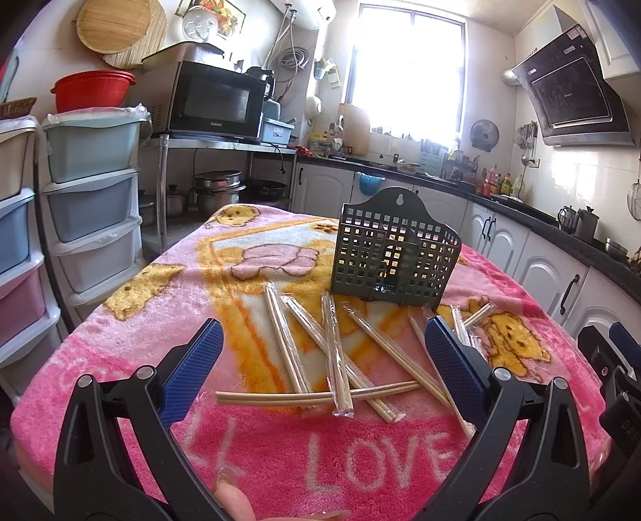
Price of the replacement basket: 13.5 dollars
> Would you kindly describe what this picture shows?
A kitchen seen from behind a black gripper with blue pads, facing a surface draped in a colourful fleecy cloth with chopsticks and a dark basket on it.
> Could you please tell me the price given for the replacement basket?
The replacement basket is priced at 13.5 dollars.
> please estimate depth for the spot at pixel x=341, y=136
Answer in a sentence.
I'd estimate 73.2 inches.
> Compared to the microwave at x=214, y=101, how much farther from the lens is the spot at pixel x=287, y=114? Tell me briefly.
Looks like 43.0 inches.
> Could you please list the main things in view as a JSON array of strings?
["microwave", "black plastic basket", "chopsticks", "pink blanket", "storage drawers", "red bowl", "round wooden boards", "cooking pots", "range hood", "window", "white cabinets", "dark countertop", "gripper jaws"]
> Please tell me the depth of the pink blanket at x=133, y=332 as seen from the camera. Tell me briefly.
Looks like 8.1 inches.
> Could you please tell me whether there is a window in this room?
Yes, there is.
